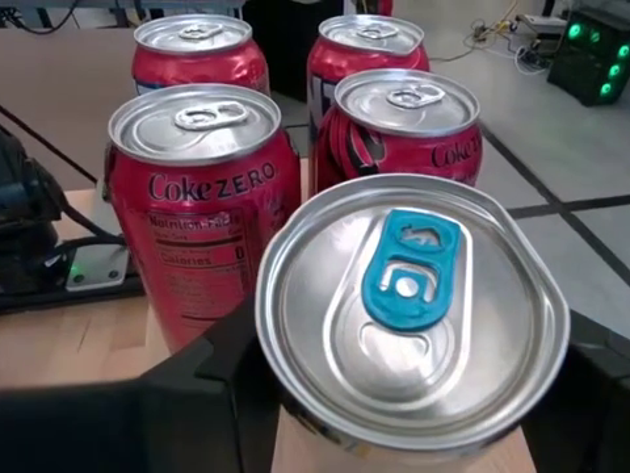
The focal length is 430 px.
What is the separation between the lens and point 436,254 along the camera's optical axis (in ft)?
0.283

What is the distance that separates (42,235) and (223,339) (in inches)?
15.76

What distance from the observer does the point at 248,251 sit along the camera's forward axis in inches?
5.96

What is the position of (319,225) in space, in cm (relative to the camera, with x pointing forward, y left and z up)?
(9.4, -0.1, 0.2)

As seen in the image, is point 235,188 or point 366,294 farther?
point 235,188

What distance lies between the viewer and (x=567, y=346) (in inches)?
2.67

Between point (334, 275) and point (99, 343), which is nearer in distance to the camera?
point (334, 275)

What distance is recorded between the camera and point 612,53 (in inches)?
100.48

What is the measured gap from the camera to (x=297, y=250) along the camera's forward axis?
9.1 cm

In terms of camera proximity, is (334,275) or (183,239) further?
(183,239)

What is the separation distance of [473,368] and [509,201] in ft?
6.586

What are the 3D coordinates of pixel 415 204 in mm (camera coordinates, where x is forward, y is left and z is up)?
(97, -23, 7)

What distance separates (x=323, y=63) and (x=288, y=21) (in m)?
2.311

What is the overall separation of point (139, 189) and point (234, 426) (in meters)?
0.089

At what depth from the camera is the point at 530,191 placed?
1944mm

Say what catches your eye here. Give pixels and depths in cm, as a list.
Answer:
- blue-tabbed can (412, 309): 7.8 cm
- red cans (198, 197): 13.2 cm

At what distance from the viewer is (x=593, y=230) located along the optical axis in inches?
67.40

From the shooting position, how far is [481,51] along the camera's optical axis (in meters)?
3.456
